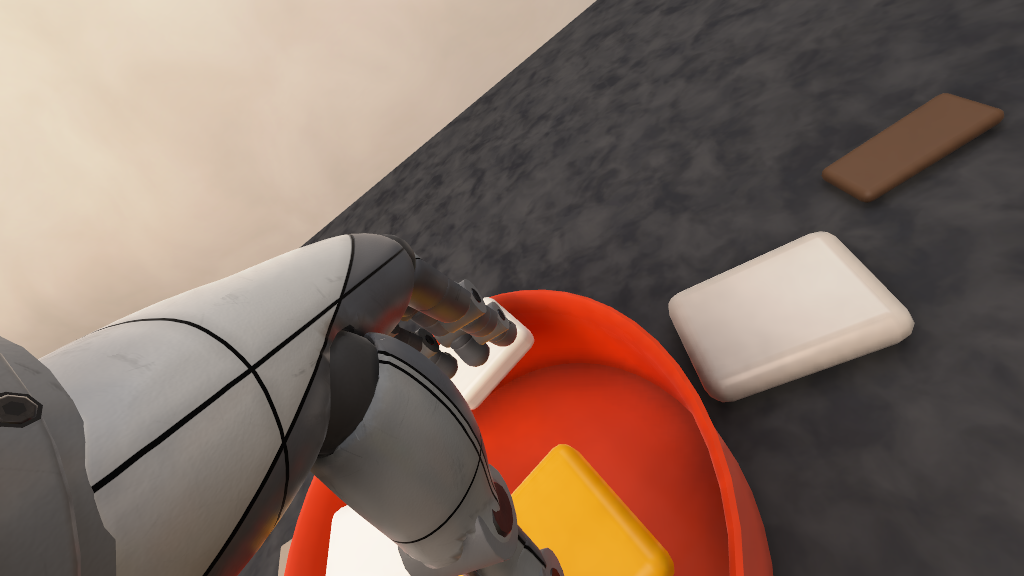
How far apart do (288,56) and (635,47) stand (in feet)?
2.952

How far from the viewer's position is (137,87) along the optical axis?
1096mm

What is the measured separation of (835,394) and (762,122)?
1.165 ft

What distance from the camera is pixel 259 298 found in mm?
74

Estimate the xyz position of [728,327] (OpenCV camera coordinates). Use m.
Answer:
(0.192, 0.035, 0.386)

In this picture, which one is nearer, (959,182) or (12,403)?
(12,403)

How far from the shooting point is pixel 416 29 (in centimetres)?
119.1

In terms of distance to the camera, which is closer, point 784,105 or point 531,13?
point 784,105

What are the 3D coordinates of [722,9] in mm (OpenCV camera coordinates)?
(351, -464, 724)

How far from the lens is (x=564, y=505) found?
242 mm

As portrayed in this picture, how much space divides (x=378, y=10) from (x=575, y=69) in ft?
1.997

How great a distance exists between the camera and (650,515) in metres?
0.363

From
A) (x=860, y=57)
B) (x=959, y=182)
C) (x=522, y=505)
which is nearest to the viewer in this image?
(x=522, y=505)

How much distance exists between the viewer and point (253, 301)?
0.238 ft

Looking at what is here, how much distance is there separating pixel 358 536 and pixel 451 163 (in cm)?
79.7

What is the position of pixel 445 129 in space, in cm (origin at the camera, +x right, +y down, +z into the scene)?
(-16.7, -39.9, 109.4)

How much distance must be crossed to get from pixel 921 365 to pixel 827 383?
0.200ft

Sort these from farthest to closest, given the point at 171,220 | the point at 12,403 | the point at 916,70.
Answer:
the point at 171,220
the point at 916,70
the point at 12,403

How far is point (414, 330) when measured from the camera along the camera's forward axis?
0.697m

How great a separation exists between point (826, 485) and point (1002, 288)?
19.9 centimetres

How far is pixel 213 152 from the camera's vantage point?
1.233 metres

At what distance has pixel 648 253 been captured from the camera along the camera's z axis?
1.723ft

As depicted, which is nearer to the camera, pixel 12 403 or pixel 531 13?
pixel 12 403
